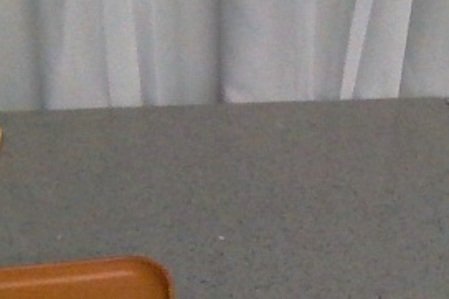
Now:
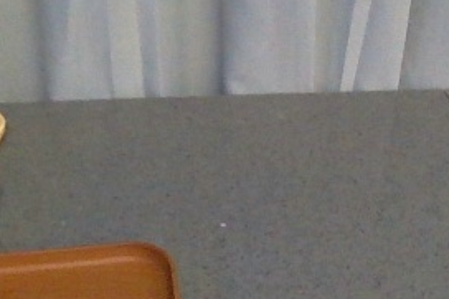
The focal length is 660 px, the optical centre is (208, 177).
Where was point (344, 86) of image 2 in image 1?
[343, 94]
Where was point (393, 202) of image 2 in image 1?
[394, 213]
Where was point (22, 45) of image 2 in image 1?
[18, 54]
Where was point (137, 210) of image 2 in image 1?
[134, 223]
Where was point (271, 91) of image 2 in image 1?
[270, 100]
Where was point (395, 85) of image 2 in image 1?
[395, 92]
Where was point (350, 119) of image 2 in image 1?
[350, 128]
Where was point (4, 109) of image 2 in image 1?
[0, 118]
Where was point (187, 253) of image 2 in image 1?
[184, 267]
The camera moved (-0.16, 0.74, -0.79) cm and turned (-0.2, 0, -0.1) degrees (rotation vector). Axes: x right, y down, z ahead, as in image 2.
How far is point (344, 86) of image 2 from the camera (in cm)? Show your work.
In image 1: (343, 94)
Lens distortion: small
With the camera's turn undone = (343, 94) rotated by (0.2, 0, 0.1) degrees = (343, 92)
Shift in y = 92 - 86 = 6 px, too small to triangulate
Depth by eye ≈ 69.1 cm
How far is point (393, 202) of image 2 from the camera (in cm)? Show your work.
In image 1: (394, 213)
Lens distortion: small
With the camera's turn undone = (394, 213) rotated by (0.2, 0, 0.1) degrees = (394, 211)
Shift in y = 211 - 202 = 9 px, too small to triangulate
Depth by eye ≈ 53.6 cm
